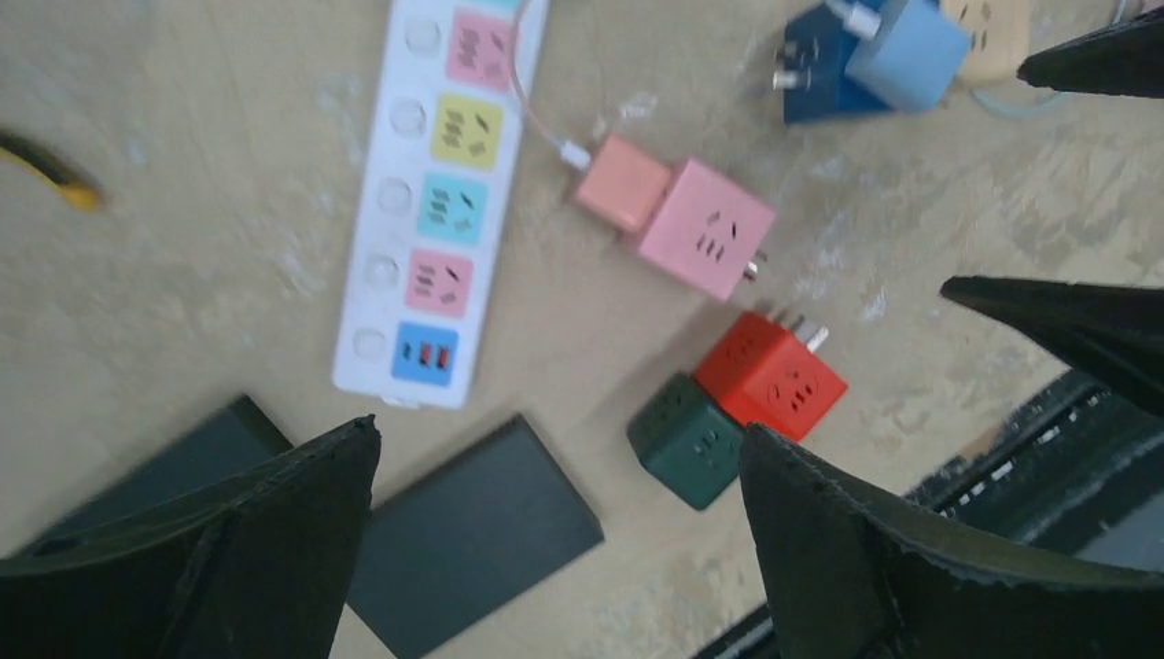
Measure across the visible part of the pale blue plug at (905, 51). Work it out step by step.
Actual size ≈ 4.5 cm
Edges: (877, 33), (951, 80)
Apparent size = sqrt((951 - 877)^2 + (80 - 33)^2) = 88 px
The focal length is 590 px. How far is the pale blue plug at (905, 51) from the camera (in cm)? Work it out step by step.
Distance = focal length * actual size / apparent size = 590 * 4.5 / 88 = 30.2 cm
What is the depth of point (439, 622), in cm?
38.6
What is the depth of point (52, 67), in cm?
30.9
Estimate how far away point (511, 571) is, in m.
0.39
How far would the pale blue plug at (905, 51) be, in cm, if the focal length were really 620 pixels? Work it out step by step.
Distance = focal length * actual size / apparent size = 620 * 4.5 / 88 = 31.7 cm
